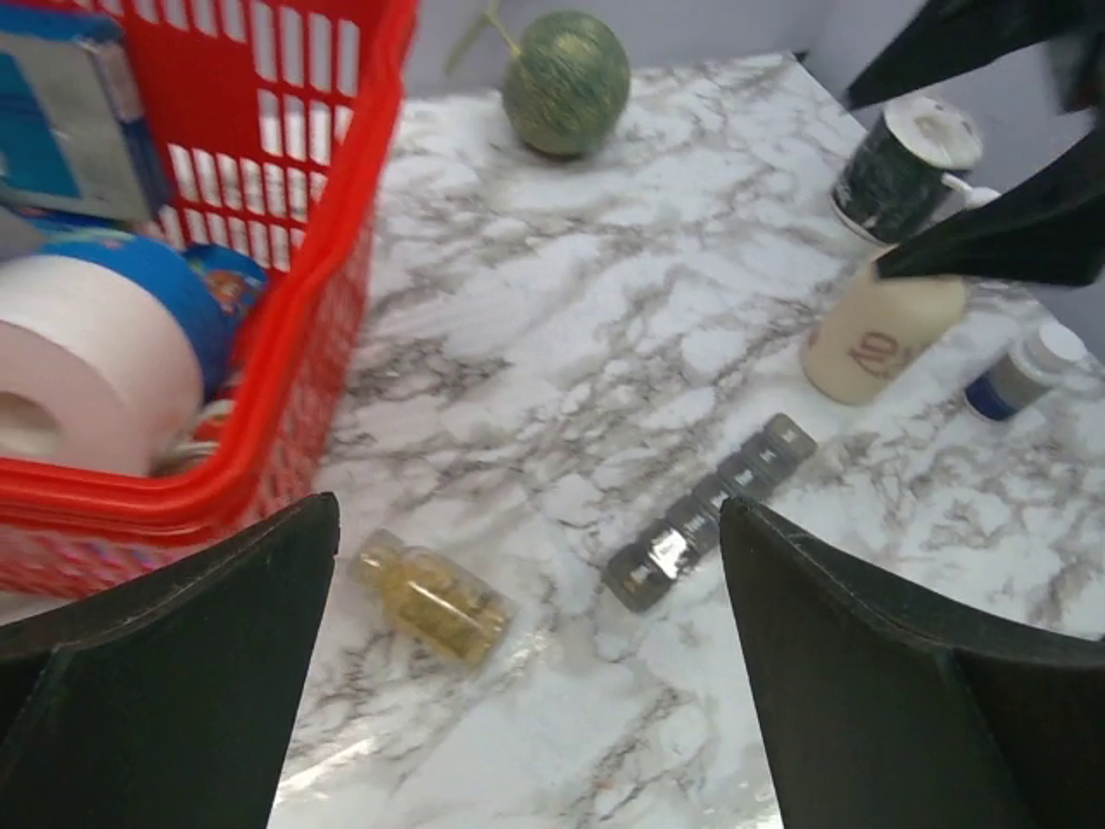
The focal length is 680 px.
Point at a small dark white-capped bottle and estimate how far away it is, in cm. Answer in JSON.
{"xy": [1029, 370], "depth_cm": 53.8}
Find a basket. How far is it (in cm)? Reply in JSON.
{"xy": [259, 90], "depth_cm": 39.4}
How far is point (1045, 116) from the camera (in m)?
0.68
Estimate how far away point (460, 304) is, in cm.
54.6
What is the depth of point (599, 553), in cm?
45.8
